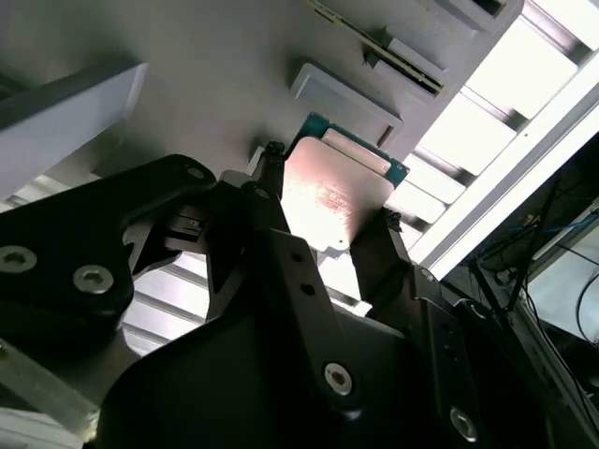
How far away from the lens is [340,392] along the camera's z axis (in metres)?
0.061

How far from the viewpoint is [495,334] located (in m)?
0.102

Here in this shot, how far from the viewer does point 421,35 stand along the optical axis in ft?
0.562

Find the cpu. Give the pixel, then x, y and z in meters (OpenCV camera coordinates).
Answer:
(337, 201), at (0.015, -0.008, 0.146)

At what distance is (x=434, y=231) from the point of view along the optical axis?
0.242m

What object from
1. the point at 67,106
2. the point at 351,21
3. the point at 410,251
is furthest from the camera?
the point at 410,251

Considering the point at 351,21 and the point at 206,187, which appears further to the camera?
the point at 351,21

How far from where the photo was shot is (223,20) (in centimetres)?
17.2

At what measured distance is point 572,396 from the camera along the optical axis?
3.103ft

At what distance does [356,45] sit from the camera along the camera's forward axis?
0.175m

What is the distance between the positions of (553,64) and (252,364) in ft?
0.681

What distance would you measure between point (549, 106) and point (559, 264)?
3.816 ft

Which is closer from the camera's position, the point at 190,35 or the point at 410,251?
the point at 190,35

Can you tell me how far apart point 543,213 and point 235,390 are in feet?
4.081

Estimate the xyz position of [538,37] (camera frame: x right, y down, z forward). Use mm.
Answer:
(116, -89, 177)

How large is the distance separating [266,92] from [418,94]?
7.4 cm

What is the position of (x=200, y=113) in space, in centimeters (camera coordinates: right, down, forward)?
(-5.1, -5.8, 19.6)

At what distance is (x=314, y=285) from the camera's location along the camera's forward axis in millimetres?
81
